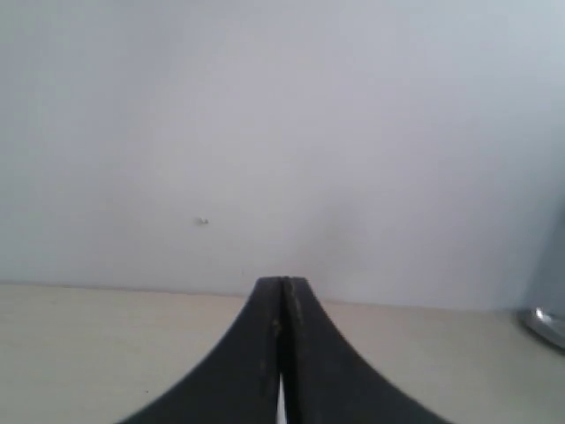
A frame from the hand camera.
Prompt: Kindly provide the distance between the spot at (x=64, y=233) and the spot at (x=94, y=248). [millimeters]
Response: A string stretched from the spot at (x=64, y=233) to the spot at (x=94, y=248) would measure 47 mm.

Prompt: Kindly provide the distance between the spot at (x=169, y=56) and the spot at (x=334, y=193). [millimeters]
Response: A string stretched from the spot at (x=169, y=56) to the spot at (x=334, y=193) would measure 343 mm.

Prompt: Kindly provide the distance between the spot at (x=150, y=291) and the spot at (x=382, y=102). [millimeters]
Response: A string stretched from the spot at (x=150, y=291) to the spot at (x=382, y=102) would measure 489 mm.

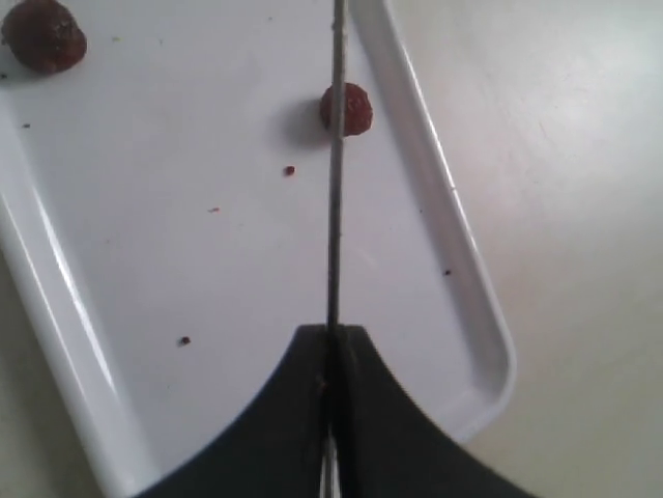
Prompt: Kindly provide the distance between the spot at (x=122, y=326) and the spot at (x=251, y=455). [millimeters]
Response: A string stretched from the spot at (x=122, y=326) to the spot at (x=251, y=455) would measure 149 mm.

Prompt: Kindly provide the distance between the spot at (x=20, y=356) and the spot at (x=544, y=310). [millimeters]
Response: A string stretched from the spot at (x=20, y=356) to the spot at (x=544, y=310) would measure 264 mm.

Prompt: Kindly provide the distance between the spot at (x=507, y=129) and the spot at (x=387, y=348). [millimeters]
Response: A string stretched from the spot at (x=507, y=129) to the spot at (x=387, y=348) would measure 151 mm.

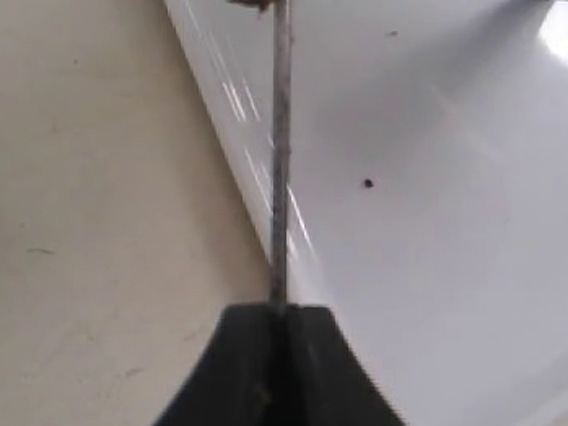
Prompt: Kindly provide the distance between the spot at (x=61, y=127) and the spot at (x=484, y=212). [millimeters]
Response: A string stretched from the spot at (x=61, y=127) to the spot at (x=484, y=212) would measure 153 mm.

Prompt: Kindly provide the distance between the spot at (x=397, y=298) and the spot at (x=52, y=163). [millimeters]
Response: A string stretched from the spot at (x=397, y=298) to the spot at (x=52, y=163) would measure 125 mm.

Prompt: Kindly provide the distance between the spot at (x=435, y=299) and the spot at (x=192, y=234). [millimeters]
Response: A string stretched from the spot at (x=435, y=299) to the spot at (x=192, y=234) would measure 91 mm.

